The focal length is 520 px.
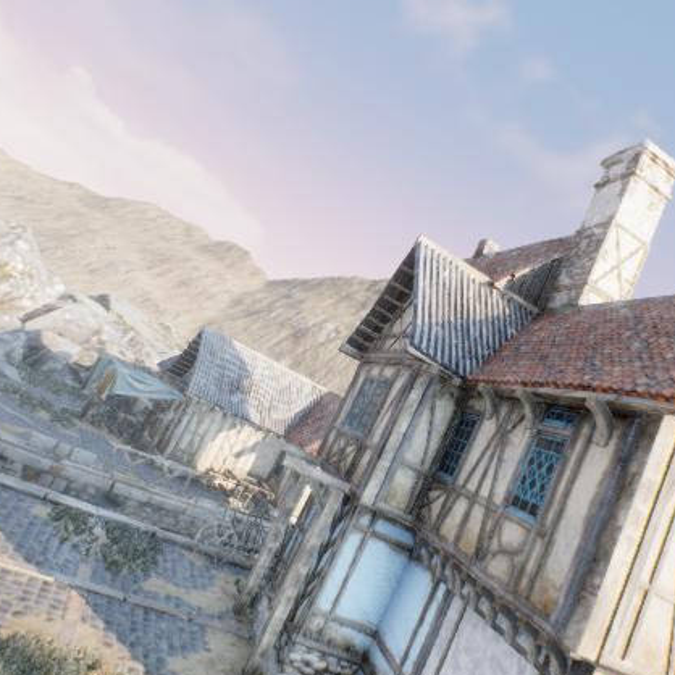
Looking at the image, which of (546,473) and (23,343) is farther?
(23,343)

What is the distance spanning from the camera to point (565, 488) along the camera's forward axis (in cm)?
693

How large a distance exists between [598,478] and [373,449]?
186 inches

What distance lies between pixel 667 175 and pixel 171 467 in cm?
2119

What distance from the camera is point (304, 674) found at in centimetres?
994

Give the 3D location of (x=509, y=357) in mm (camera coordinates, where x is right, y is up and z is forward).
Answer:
(3536, -424, 10349)

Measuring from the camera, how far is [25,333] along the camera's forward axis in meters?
30.3

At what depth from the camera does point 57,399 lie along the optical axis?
2662 cm

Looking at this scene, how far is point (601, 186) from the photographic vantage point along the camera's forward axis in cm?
1356

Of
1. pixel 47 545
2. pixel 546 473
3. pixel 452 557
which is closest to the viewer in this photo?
pixel 546 473

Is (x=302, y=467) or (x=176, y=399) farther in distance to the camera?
(x=176, y=399)

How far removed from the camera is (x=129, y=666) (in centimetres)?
890

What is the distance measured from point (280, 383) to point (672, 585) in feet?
72.1

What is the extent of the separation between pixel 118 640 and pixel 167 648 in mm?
936

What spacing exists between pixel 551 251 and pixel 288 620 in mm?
11465

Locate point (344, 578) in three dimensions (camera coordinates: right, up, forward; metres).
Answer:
(0.18, -4.87, 10.41)

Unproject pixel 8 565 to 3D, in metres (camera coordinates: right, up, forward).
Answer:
(-6.17, -4.33, 10.13)

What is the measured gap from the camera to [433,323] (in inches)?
418

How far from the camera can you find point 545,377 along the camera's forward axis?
7.98 m

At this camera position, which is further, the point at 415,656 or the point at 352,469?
the point at 352,469

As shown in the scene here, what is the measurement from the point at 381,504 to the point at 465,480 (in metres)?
1.80

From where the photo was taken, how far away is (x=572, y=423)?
745 centimetres

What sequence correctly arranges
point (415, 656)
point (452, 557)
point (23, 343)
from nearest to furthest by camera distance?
1. point (452, 557)
2. point (415, 656)
3. point (23, 343)
